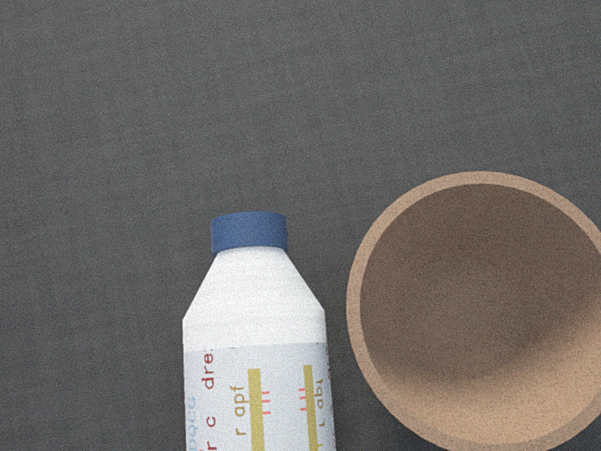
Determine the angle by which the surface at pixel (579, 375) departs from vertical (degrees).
21

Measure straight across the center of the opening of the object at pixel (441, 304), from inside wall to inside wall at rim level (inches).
3.7

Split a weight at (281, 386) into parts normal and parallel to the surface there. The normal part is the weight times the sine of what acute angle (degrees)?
68

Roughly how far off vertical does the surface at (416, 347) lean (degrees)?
89

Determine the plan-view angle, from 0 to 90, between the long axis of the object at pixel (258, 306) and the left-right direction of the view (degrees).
86

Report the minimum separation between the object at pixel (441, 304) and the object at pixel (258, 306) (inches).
0.4

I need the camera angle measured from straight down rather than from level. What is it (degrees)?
13

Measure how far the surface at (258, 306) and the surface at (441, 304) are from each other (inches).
3.4

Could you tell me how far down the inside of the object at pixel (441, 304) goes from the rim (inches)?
1.5

